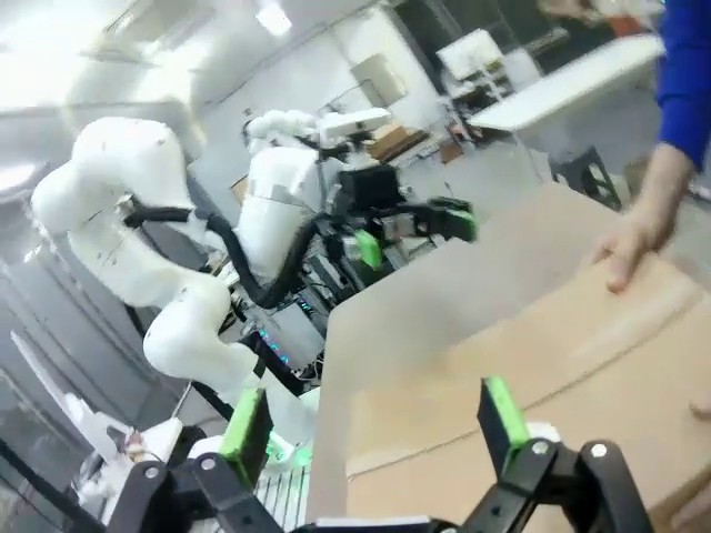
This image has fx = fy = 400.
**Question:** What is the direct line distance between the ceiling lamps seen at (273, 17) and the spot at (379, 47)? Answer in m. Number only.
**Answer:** 1.92

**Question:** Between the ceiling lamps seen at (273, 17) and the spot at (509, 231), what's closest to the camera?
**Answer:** spot at (509, 231)

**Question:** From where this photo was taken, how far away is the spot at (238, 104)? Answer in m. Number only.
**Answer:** 5.26

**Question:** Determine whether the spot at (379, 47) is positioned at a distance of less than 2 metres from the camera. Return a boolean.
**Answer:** False

